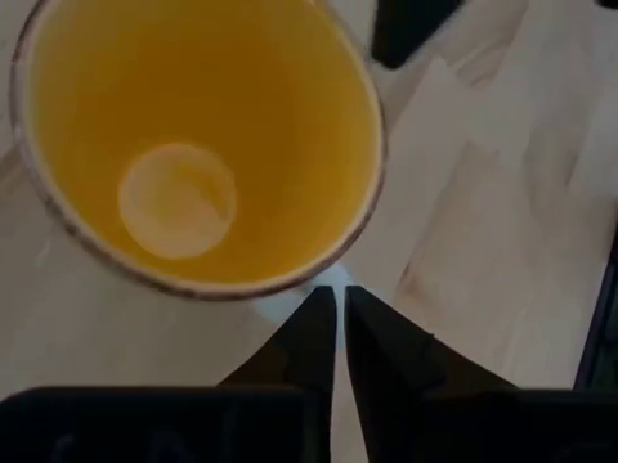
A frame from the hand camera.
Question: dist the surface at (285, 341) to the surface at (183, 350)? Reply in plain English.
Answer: It comes to 12.4 centimeters.

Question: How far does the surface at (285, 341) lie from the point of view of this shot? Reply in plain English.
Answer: Roughly 7.2 centimeters.

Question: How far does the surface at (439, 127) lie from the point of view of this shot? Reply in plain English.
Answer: It's 26.2 centimeters away.

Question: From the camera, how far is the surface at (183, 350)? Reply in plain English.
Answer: The camera is 18.0 centimeters from the surface at (183, 350).

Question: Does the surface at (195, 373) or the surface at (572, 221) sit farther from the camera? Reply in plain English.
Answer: The surface at (572, 221), I'd say.

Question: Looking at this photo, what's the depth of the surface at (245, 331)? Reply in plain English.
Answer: It's about 19.3 centimeters away.

